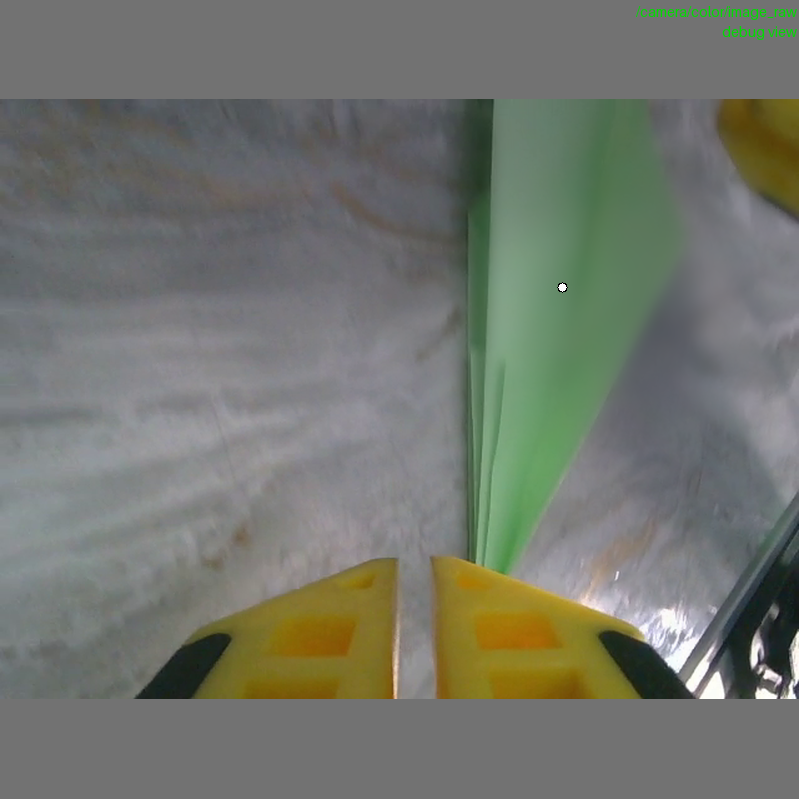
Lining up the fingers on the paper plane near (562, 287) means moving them 5.3 cm to the right and 3.3 cm up.
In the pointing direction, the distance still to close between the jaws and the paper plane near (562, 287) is 10.4 cm.
